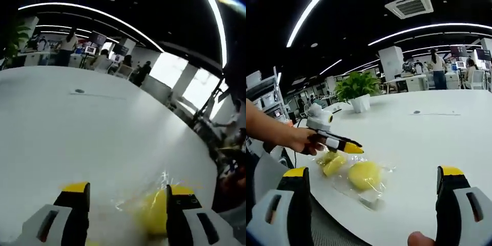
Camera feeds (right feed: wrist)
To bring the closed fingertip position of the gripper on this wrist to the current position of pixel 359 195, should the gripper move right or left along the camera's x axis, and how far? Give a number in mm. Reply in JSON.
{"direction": "left", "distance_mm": 42}

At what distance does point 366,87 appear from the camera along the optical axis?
2.519ft

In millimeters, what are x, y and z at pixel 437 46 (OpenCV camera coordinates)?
(3915, -4411, 4058)

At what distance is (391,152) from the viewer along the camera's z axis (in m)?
0.34

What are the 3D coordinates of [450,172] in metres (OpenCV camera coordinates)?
(0.075, 0.046, 0.071)

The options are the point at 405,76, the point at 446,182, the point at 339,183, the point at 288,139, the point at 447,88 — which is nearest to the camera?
the point at 446,182

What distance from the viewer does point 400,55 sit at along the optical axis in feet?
15.74

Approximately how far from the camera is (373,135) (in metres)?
0.48

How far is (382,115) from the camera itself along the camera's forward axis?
2.156 ft

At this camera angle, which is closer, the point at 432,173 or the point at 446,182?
the point at 446,182

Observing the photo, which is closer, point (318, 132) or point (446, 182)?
point (446, 182)

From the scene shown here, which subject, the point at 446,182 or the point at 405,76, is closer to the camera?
the point at 446,182

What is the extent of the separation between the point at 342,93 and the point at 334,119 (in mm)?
237

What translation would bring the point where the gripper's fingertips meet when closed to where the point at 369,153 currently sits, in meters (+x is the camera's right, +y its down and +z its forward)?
(-0.014, 0.055, 0.243)

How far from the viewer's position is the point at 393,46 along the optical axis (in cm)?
441.0

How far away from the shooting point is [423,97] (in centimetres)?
76.9

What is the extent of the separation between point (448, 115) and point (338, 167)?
53.0 centimetres

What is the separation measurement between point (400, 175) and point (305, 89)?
22.022ft

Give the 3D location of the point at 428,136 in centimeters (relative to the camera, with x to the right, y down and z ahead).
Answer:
(21.3, 5.2, 34.5)

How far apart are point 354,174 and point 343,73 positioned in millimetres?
6655

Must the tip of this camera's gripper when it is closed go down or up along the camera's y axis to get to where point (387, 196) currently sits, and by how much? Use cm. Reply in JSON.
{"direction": "down", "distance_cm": 11.5}

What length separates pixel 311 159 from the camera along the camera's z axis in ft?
1.41

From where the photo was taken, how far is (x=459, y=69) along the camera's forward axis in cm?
193.2

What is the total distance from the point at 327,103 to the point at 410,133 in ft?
19.89

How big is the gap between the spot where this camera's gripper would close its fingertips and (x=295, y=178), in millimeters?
101

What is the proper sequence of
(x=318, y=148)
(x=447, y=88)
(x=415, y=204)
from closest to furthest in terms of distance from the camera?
(x=415, y=204)
(x=318, y=148)
(x=447, y=88)

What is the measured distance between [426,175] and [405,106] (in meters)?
0.54
